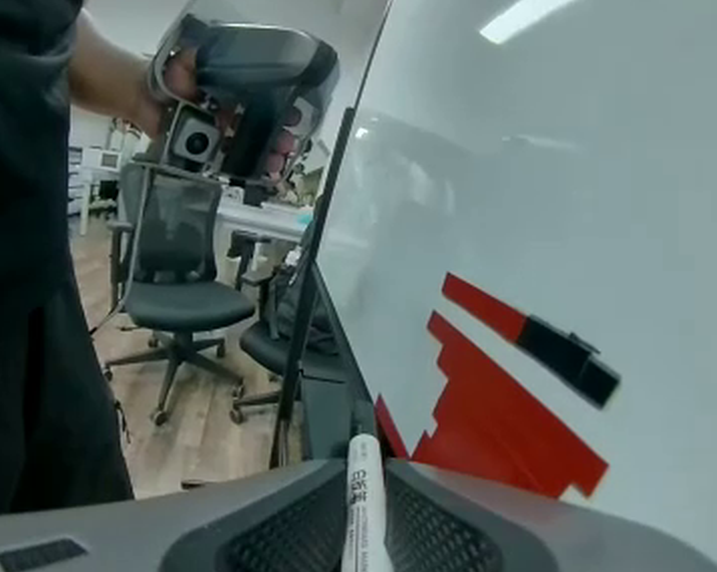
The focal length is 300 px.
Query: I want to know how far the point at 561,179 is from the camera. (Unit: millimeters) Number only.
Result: 96
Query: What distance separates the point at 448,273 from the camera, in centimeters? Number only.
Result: 15.4
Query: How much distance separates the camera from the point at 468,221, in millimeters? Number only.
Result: 147
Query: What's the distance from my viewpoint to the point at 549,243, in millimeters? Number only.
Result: 97
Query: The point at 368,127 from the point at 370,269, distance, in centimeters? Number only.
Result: 26.5
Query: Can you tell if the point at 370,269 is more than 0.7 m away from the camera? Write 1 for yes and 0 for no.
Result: 0
